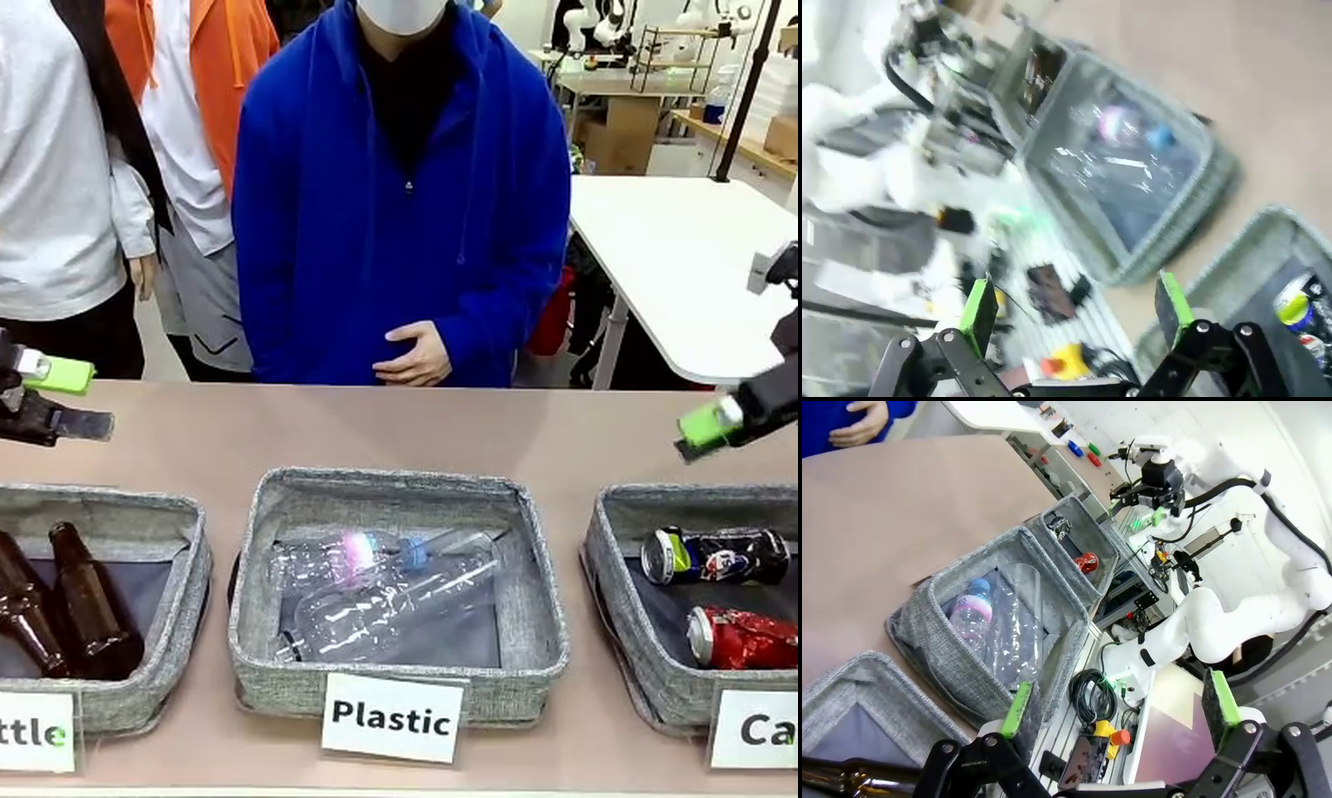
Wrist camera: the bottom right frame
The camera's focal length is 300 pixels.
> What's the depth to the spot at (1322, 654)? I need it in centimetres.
209.0 centimetres
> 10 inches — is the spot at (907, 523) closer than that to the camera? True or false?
false
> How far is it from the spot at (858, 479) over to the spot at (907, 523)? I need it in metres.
0.125 metres
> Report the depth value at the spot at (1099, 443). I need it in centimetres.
279.8 centimetres
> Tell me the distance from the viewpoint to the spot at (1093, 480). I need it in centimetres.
175.4 centimetres
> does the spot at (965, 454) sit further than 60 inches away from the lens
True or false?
false
